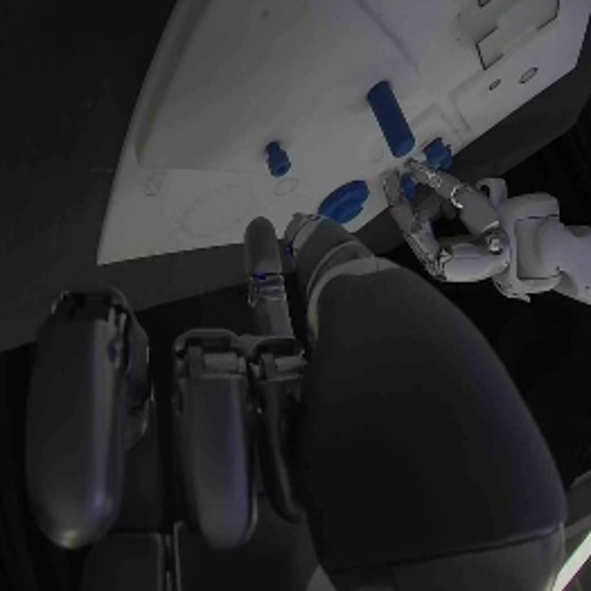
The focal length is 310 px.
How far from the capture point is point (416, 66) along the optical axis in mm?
177

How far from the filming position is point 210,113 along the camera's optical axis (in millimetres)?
132

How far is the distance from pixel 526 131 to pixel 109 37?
0.593 m

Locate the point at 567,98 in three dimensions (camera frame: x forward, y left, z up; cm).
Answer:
(33.1, -43.2, 26.6)

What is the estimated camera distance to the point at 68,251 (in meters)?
0.191

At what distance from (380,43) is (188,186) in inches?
5.33

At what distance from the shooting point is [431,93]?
213 millimetres

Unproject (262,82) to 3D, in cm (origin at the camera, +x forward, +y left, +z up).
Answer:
(13.1, 1.7, 8.0)

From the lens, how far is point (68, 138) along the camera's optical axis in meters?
0.122

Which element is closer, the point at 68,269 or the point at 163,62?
the point at 163,62

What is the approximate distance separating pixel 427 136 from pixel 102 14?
0.915ft

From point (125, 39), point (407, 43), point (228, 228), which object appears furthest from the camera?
point (228, 228)

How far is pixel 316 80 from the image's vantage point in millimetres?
144

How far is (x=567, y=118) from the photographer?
0.434m

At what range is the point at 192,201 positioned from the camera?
0.213 meters

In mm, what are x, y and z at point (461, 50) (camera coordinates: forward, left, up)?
(176, -117, 146)

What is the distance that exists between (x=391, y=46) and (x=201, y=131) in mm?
106

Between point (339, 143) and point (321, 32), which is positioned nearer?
point (321, 32)

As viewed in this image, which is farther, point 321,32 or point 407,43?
point 407,43

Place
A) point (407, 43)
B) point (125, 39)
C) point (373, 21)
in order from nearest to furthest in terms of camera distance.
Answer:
point (125, 39) < point (373, 21) < point (407, 43)

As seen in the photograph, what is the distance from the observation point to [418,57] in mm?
171

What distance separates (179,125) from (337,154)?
0.448 feet

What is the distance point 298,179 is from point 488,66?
0.538ft
